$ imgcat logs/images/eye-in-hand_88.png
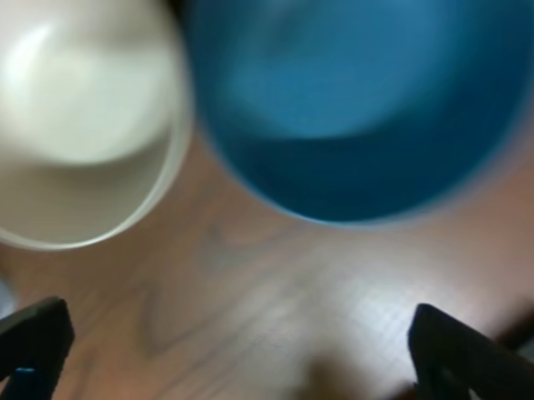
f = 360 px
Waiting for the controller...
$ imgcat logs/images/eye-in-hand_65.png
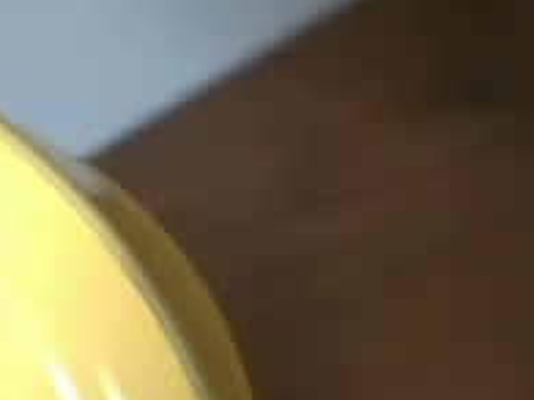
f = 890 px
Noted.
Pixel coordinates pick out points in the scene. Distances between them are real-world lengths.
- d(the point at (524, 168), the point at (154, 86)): 212 millimetres
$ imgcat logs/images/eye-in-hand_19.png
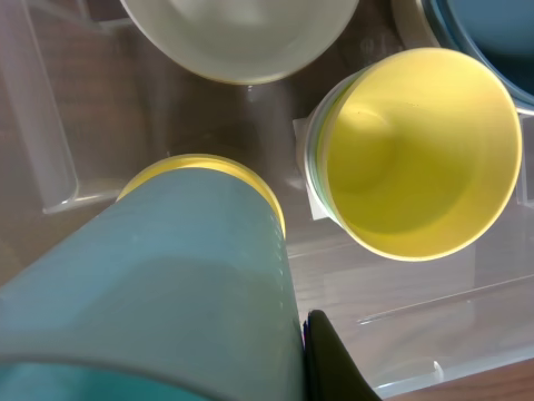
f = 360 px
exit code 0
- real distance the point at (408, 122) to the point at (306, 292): 144 millimetres
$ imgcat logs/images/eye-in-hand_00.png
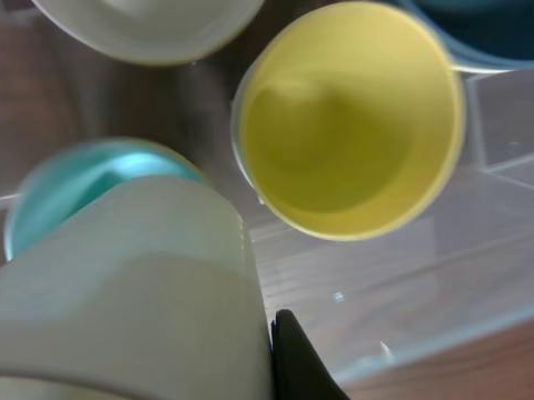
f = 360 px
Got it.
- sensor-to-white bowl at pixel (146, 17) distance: 197 millimetres
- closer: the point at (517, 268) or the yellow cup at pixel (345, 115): the yellow cup at pixel (345, 115)
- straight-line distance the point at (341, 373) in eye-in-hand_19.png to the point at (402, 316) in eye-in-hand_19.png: 246 millimetres
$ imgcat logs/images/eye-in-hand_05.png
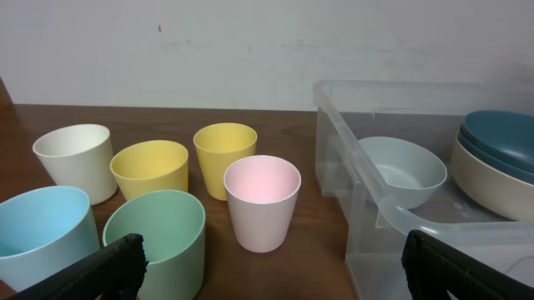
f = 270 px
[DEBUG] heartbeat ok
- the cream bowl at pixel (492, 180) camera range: 307 millimetres
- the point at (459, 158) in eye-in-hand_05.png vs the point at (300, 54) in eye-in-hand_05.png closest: the point at (459, 158) in eye-in-hand_05.png
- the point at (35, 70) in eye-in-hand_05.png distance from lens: 556 millimetres
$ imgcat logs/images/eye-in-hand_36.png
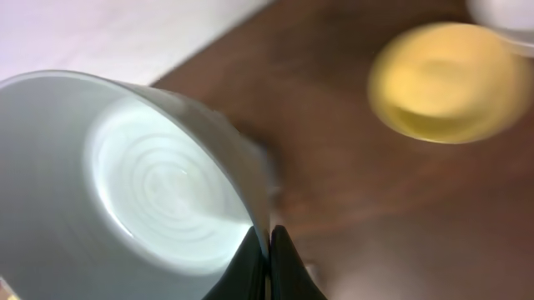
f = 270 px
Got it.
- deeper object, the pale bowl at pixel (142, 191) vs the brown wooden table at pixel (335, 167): the brown wooden table
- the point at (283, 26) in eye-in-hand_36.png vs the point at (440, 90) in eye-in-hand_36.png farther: the point at (283, 26) in eye-in-hand_36.png
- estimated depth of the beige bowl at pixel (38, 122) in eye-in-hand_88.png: 249 millimetres
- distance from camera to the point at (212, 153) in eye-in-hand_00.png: 240 millimetres
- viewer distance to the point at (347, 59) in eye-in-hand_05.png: 541 millimetres
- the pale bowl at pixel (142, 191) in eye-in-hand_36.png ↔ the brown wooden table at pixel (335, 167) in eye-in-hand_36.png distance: 252 millimetres
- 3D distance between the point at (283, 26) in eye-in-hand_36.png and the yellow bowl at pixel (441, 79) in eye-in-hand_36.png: 221 millimetres
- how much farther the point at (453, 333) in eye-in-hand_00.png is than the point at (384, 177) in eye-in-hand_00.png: 148 millimetres
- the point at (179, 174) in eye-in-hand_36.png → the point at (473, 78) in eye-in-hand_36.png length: 316 millimetres
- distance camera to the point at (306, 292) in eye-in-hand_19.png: 271 millimetres
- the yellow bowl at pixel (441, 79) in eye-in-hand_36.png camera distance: 296 millimetres
